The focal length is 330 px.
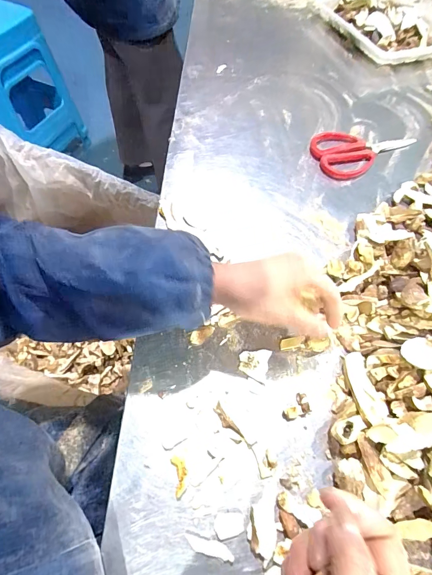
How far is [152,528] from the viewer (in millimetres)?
273

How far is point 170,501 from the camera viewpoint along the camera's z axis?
0.282 meters

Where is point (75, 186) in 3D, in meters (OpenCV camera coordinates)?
(-0.269, -0.192, 0.636)

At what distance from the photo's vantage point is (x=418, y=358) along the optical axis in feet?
1.010

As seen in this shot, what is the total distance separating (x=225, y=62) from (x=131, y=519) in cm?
69.9

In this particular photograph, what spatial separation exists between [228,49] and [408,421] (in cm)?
69.4

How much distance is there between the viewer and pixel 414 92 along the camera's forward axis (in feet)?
1.884

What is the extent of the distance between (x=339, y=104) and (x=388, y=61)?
0.154 metres

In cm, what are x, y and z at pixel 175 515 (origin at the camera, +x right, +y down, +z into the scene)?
(-3.3, 18.9, 27.7)

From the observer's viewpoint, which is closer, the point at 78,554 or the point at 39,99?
the point at 78,554

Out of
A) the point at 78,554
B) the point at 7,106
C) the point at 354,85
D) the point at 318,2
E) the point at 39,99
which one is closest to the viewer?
the point at 78,554

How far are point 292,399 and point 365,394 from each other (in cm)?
6.7

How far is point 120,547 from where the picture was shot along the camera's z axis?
0.874 feet

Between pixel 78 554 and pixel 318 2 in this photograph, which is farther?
pixel 318 2

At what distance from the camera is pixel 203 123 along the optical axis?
1.759 feet

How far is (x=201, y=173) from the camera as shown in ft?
1.577

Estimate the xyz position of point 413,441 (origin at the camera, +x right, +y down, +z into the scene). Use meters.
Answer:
(0.161, 0.126, 0.273)

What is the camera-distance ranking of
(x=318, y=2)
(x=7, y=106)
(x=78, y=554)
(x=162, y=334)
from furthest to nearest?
(x=7, y=106)
(x=318, y=2)
(x=162, y=334)
(x=78, y=554)

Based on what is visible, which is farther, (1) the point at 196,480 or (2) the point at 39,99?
(2) the point at 39,99

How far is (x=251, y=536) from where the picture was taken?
266mm

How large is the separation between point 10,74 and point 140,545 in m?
1.461

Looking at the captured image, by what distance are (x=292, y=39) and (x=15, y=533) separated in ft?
2.757

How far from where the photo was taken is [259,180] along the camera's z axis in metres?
0.476
